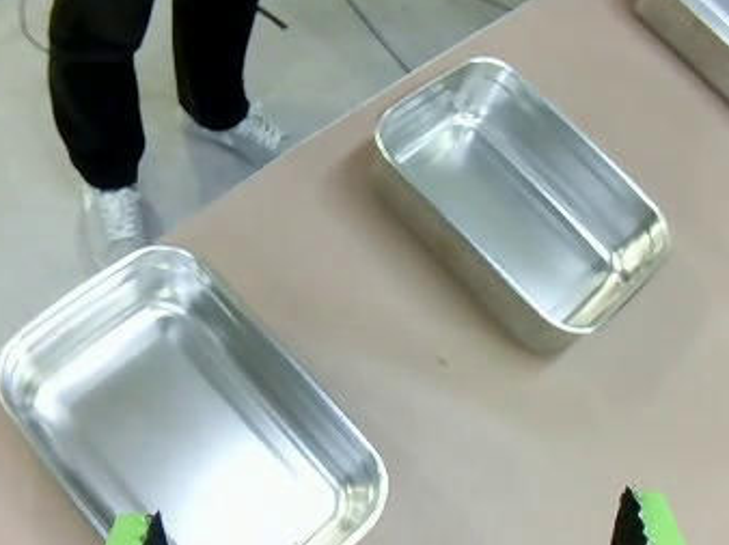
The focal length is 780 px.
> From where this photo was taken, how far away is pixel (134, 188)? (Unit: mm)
1428
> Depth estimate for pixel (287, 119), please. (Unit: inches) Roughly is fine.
65
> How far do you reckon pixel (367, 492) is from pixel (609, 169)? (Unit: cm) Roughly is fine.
27
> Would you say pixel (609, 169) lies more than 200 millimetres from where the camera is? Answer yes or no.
yes
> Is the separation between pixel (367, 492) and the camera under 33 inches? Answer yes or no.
yes
